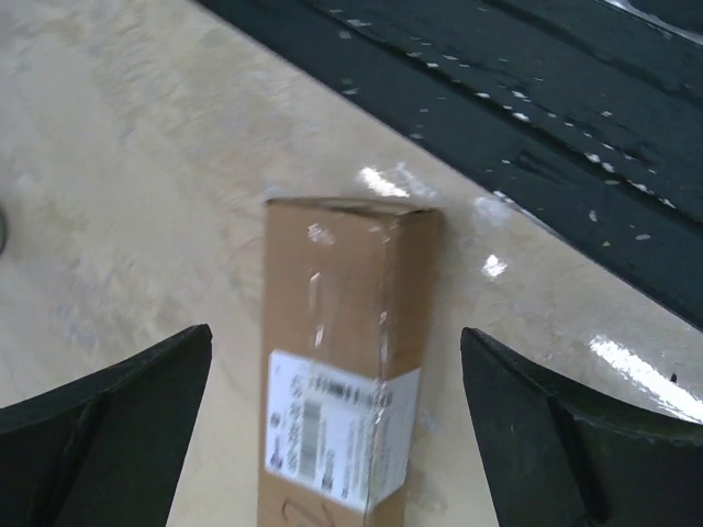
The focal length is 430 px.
Which is closest to the gripper fingers — the label at (337, 430) or the box at (349, 262)? Reply in plain English.
Checking the label at (337, 430) against the box at (349, 262), the one nearer my gripper is the box.
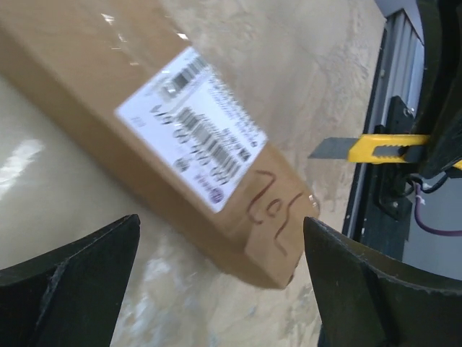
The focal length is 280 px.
Which is closest to the gripper fingers — the box at (108, 68) or the yellow utility knife at (374, 148)? Reply in plain English.
Checking the box at (108, 68) against the yellow utility knife at (374, 148), the one nearer my gripper is the box.
